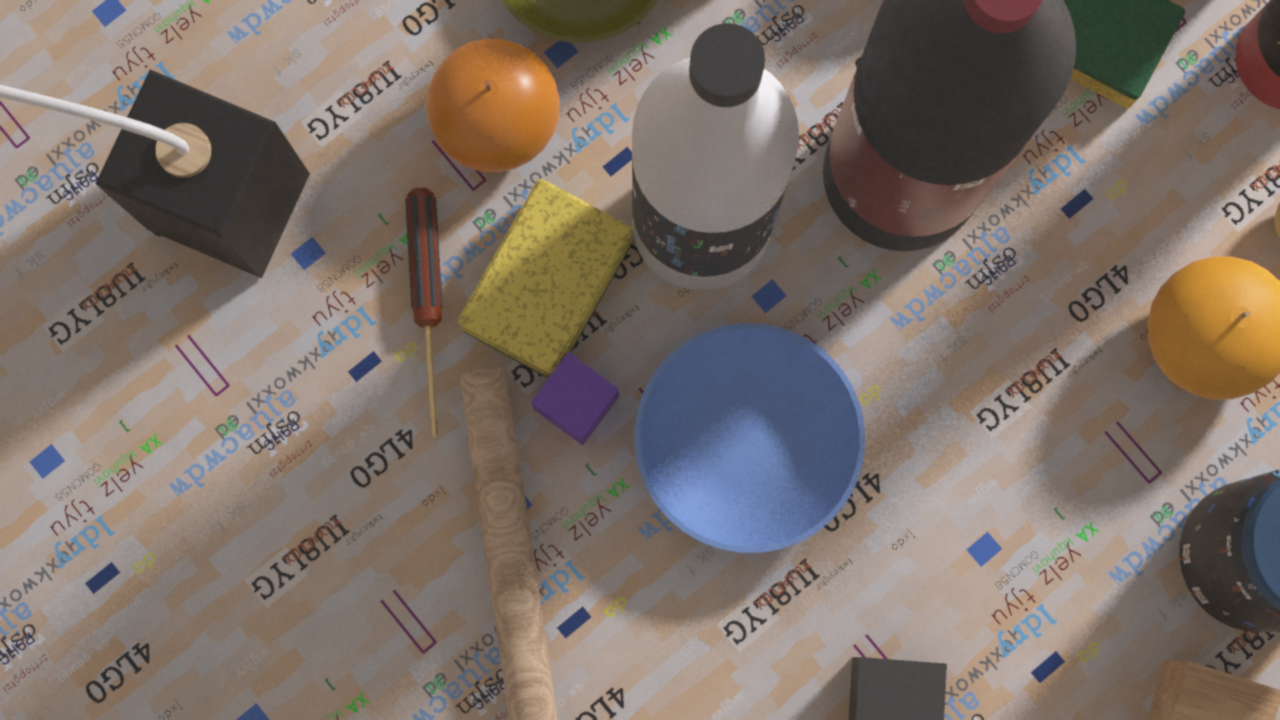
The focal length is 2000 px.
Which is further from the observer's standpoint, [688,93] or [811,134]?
[811,134]

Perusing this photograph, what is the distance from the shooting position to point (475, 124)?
1039 mm

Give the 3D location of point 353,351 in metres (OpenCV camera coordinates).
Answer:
(-0.155, -0.005, 1.083)

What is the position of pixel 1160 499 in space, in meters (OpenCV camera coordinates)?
(0.279, 0.075, 1.073)

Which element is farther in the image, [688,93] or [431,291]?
[431,291]

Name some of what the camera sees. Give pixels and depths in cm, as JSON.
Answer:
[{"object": "sponge", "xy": [1121, 44], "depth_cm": 108.5}, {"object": "block", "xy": [575, 398], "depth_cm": 104.6}]

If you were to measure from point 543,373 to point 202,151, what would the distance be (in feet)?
0.705

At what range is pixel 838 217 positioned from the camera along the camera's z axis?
109.3 cm

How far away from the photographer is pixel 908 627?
1062 millimetres

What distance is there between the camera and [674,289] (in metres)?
1.088

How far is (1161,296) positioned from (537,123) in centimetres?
33.8

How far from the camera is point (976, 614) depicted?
3.489 ft

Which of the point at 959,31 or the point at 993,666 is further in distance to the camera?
the point at 993,666

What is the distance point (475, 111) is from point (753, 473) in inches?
9.49

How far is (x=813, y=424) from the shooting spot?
107.2 cm

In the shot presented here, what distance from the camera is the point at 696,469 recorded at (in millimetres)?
1070

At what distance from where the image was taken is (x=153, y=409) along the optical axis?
1078 mm

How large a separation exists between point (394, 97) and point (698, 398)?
0.775 feet
